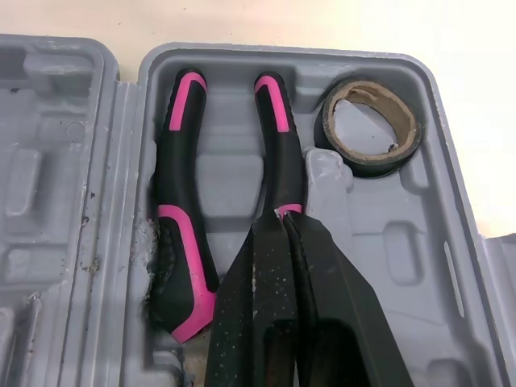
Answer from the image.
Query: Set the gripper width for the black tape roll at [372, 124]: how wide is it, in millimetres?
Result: About 39 mm.
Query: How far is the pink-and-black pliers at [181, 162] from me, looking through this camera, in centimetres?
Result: About 10.9 cm.
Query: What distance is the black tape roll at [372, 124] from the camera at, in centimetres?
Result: About 13.2 cm.
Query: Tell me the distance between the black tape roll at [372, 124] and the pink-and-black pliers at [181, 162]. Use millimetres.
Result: About 80 mm.
